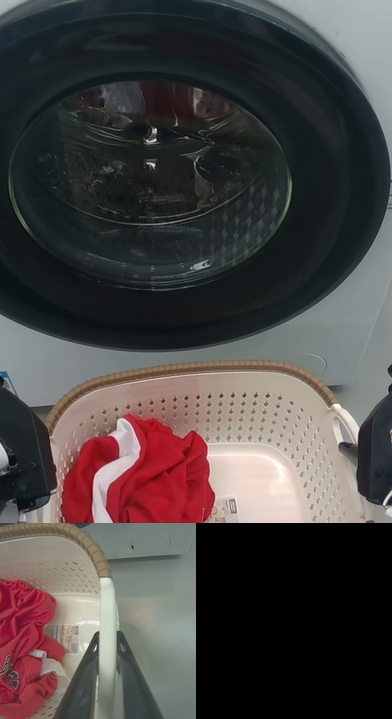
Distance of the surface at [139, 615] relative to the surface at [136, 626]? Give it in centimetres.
2.3
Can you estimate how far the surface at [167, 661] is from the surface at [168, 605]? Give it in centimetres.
11.3
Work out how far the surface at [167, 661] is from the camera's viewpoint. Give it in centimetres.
24.1
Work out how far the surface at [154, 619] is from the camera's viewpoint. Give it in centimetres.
26.6
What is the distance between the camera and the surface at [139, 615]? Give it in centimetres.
27.6
